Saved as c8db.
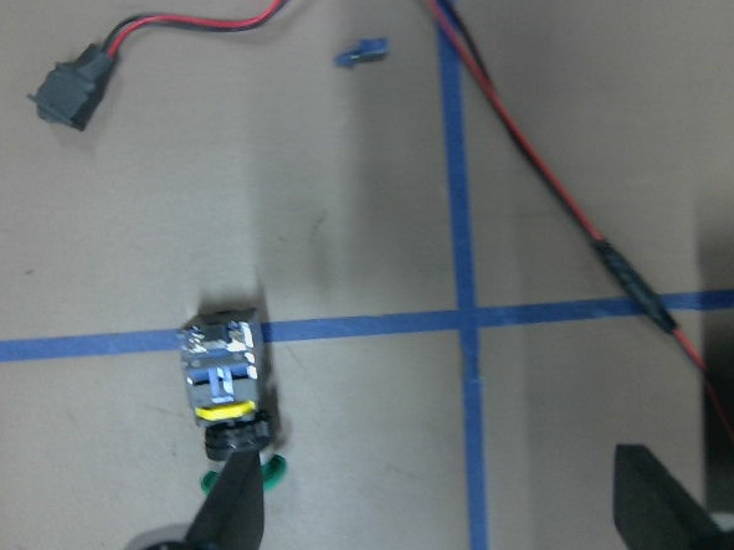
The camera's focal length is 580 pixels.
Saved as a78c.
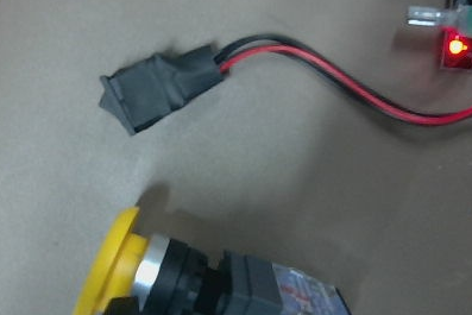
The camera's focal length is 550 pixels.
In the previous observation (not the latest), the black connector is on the left.
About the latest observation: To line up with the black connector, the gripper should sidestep left.
